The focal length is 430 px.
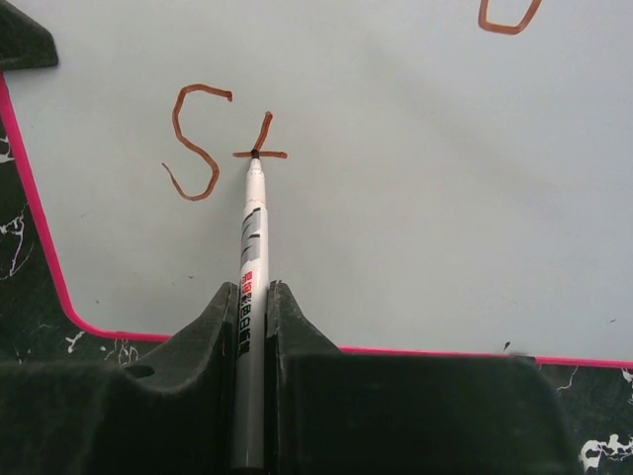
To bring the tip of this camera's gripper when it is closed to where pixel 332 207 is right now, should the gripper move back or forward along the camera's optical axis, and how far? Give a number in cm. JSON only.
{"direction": "forward", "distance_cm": 6.2}

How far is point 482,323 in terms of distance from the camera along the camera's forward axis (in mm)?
269

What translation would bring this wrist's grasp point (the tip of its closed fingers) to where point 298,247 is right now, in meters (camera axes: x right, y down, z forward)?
(0.011, -0.014, 0.076)

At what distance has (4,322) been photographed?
0.263 meters

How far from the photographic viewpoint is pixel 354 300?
0.824 ft

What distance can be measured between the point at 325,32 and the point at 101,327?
0.685ft

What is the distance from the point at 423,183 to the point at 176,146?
11.4 cm

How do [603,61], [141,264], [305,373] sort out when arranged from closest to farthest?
1. [305,373]
2. [603,61]
3. [141,264]

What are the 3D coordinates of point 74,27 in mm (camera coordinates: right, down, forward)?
(-90, -78, 152)

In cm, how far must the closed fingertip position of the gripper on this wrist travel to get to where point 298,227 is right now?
7.4

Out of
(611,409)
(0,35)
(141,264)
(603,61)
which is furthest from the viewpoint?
(611,409)

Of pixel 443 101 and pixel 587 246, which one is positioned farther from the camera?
pixel 587 246

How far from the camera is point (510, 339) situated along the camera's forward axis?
28.1 cm

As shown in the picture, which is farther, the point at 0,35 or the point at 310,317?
the point at 310,317

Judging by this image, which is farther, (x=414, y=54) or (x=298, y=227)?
(x=298, y=227)

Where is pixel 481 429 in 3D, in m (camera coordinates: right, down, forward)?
(0.012, 0.014, 0.032)

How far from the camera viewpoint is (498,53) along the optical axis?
0.171 meters

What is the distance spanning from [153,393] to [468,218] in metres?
0.201

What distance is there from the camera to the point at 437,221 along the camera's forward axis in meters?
0.219

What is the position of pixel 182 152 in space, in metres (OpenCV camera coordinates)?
(-0.060, -0.038, 0.186)

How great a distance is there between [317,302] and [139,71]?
0.497 feet

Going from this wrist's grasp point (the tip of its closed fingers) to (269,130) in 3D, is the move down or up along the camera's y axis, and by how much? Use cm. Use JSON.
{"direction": "up", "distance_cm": 6.5}

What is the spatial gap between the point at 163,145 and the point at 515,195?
166 millimetres

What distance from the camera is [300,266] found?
0.233 metres

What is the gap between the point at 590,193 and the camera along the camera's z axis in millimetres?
216

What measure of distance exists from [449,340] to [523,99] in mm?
154

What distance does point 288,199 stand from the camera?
206 mm
